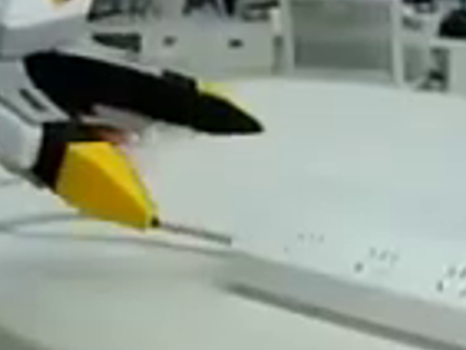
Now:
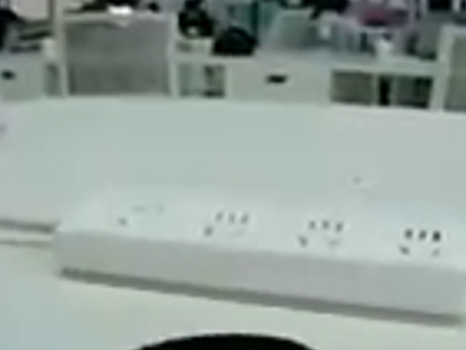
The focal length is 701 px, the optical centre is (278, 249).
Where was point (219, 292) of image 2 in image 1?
[367, 325]
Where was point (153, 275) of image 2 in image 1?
[312, 301]
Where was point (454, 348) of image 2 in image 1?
out of view
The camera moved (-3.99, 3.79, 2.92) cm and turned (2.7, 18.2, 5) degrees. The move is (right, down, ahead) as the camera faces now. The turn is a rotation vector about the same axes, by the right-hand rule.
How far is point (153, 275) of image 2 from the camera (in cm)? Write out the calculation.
Match in image 1: (312, 301)
Lens distortion: small
With the camera's turn undone = (312, 301) rotated by (-2.7, -18.2, -5) degrees = (91, 344)
Shift in y = 344 - 275 = 69 px
Pixels from centre = 344 - 249 = 95 px
Depth = (focal length * move down - pixels from centre * move ahead) / shift = (701 * 3.79 - 95 * 2.92) / 69 = (2656.79 - 277.4) / 69 = 2379.39 / 69 = 34.5 cm
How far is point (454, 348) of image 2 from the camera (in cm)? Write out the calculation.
Match in image 1: out of view, so can't triangulate
Depth ~ 28.8 cm
